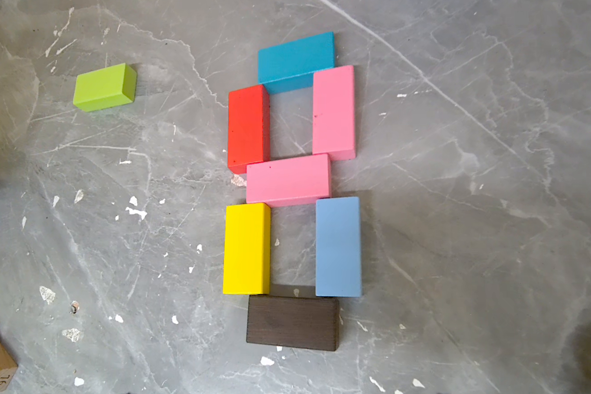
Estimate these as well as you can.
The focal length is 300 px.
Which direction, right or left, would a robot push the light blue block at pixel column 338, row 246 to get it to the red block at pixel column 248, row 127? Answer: left
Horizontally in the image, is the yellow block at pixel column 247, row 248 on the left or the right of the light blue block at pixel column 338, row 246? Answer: left
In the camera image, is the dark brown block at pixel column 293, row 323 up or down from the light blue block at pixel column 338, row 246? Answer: down
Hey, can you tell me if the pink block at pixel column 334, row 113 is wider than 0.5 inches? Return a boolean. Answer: True
